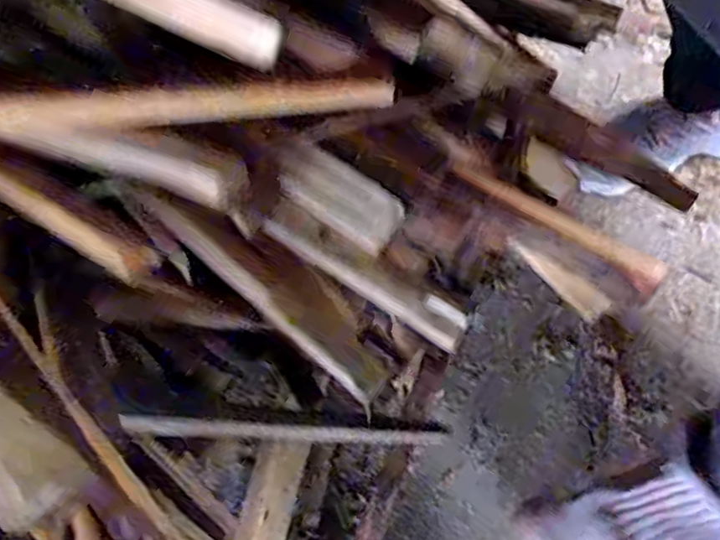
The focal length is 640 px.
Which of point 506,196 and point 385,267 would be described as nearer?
point 385,267

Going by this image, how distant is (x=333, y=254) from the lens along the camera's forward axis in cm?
27.7

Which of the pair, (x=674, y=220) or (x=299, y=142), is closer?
(x=299, y=142)

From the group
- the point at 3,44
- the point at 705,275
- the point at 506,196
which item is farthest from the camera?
the point at 705,275

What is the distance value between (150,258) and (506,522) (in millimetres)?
454

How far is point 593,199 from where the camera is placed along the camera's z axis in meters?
0.678

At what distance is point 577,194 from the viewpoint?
2.221ft

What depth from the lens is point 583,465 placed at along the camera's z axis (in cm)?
56.9

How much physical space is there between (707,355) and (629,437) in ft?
0.385

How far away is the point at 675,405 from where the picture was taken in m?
0.591

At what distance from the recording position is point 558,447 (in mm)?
580

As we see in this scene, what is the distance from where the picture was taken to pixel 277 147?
0.272m

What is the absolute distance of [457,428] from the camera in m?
0.595

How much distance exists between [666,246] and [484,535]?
34.9 centimetres

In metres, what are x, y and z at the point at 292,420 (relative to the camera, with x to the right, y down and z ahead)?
(-0.039, 0.085, 0.361)

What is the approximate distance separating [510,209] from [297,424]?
0.170 metres

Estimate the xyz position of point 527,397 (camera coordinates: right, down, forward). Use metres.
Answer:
(0.159, 0.120, 0.604)

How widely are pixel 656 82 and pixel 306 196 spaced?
630 mm

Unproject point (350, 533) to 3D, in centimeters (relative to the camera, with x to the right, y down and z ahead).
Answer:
(-0.8, 22.8, 55.1)

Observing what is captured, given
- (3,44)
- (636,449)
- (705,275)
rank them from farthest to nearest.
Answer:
1. (705,275)
2. (636,449)
3. (3,44)

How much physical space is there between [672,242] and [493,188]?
1.307 ft

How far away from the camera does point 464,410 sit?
60.1cm
